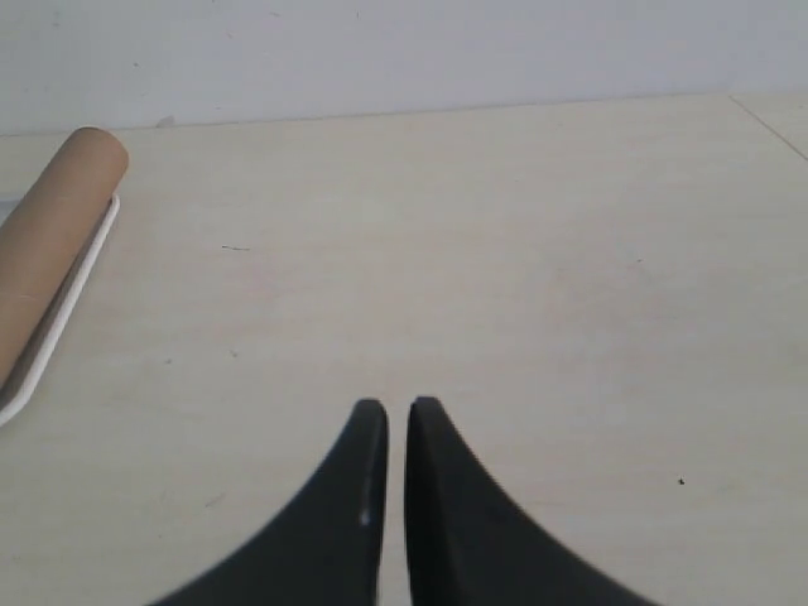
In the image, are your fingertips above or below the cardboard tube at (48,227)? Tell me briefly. The fingertips appear below the cardboard tube at (48,227) in the image.
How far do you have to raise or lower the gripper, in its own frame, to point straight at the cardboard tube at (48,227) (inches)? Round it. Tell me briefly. The gripper should go 2 inches down.
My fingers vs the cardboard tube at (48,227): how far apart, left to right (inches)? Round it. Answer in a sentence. The left-right offset of the cardboard tube at (48,227) with respect to the end effector is 9 inches to the left.
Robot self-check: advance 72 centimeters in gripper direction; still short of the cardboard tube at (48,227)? no
